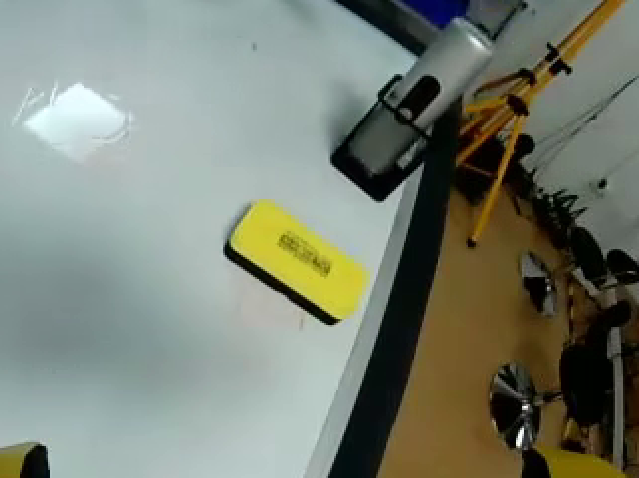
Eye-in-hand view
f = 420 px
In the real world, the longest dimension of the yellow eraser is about 11.5 centimetres.
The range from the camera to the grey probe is 31.9 centimetres.
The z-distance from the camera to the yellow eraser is 31.6 centimetres.
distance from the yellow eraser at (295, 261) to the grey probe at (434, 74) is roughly 20.4 centimetres
